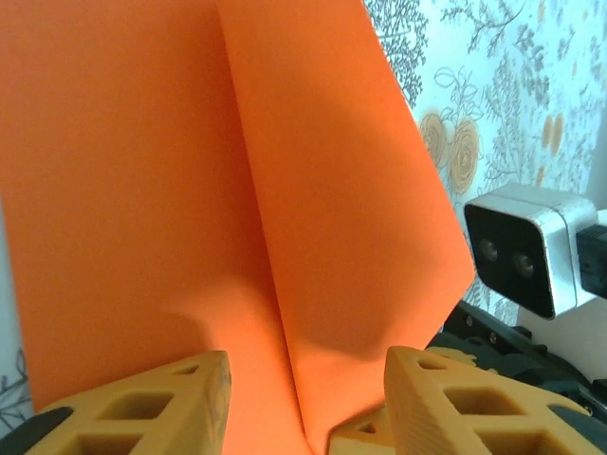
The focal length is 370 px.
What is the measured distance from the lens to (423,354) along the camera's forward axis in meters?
0.084

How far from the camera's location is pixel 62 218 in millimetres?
69

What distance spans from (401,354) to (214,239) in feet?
0.171

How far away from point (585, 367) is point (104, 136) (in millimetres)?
180

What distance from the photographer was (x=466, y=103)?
188mm

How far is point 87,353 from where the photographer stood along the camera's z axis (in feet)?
0.250

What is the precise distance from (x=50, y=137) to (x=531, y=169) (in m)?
0.330

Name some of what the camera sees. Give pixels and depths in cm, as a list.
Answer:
- creased paper (313, 190): 8.0 cm

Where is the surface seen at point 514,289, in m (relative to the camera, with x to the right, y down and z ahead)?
(0.086, 0.025, 0.149)

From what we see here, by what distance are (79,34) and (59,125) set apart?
0.055ft

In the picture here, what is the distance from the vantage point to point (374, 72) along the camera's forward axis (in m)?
0.073

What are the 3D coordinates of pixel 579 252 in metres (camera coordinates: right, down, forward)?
(0.092, 0.008, 0.121)

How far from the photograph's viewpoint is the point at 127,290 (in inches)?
3.15

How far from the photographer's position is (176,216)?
0.085 m

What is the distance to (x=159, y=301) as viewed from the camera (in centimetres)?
8.6

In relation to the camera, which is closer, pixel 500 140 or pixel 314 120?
pixel 314 120

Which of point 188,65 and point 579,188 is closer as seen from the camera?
point 188,65

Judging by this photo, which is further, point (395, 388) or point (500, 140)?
point (500, 140)
